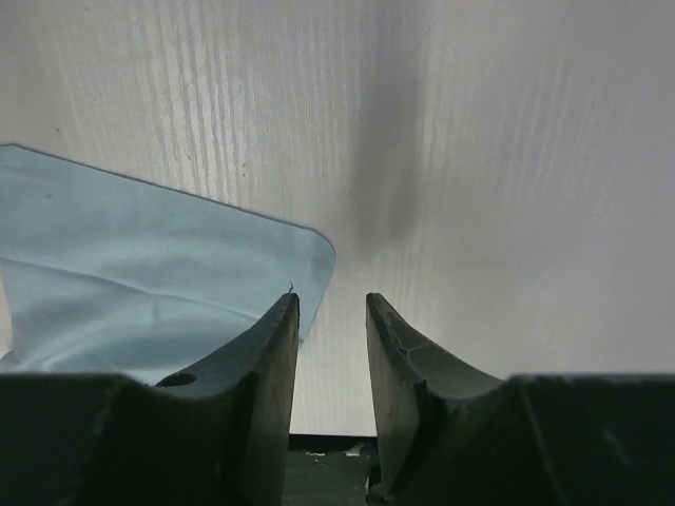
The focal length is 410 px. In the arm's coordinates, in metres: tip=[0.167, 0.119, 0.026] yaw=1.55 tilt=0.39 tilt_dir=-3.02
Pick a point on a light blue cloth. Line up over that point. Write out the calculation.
Light blue cloth: at (132, 276)
Going straight down, the gripper lands at: (335, 271)
Error right in the image ≈ -0.086 m
Error up in the image ≈ -0.006 m
Image right, in the arm's axes = (cos(yaw), sin(yaw)) = (cos(1.55), sin(1.55)) = (0.021, 1.000)
Image up, in the arm's axes = (-sin(yaw), cos(yaw)) = (-1.000, 0.021)
Move = error right · image right + error up · image up = -0.086 · (0.021, 1.000) + (-0.006) · (-1.000, 0.021) = (0.004, -0.086) m
Goal = tip + move = (0.167, 0.119) + (0.004, -0.086) = (0.171, 0.033) m
Length of the move = √(0.004² + (-0.086)²) = 0.086 m
Lined up before the move (within 0.02 m)? 0.086 ≥ 0.02, so no
